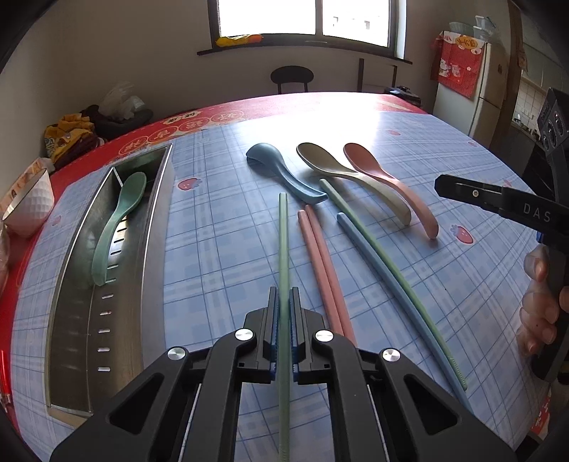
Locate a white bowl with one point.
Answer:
(30, 202)

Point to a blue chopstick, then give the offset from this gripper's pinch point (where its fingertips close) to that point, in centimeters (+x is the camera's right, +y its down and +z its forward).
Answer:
(373, 256), offset (6.7, -2.0, 2.1)

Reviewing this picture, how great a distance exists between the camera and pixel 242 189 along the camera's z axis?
0.717ft

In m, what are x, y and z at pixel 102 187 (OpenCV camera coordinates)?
(-0.205, -0.055, 0.182)

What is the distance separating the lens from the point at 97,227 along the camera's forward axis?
16.5 cm

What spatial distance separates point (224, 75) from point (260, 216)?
3.896 ft

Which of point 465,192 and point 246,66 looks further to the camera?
point 246,66

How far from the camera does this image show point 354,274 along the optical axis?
148 millimetres

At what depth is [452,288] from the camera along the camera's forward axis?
0.131 metres

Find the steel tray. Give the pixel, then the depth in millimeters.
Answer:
(149, 248), 126 millimeters

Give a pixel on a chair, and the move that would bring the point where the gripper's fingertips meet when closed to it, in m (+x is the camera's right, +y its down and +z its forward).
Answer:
(292, 76), offset (0.053, -0.936, 0.864)

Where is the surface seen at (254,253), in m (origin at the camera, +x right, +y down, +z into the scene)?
(-0.022, 0.013, 0.164)

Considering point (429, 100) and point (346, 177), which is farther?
point (429, 100)

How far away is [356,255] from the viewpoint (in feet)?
0.521

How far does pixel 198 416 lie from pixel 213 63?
4.373ft

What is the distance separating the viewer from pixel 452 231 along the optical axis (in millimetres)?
171

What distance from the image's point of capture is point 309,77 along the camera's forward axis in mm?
1003

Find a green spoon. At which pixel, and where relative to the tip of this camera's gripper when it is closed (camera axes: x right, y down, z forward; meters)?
(117, 220), offset (-0.161, -0.050, 0.039)

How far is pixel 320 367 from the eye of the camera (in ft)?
0.211

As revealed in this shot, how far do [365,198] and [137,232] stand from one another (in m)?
0.229

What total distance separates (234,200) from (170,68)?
1.179 m

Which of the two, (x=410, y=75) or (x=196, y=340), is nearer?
(x=196, y=340)

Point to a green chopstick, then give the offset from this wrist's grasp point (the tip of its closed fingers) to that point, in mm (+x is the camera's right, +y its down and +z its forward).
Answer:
[283, 234], offset (1, -36, 37)
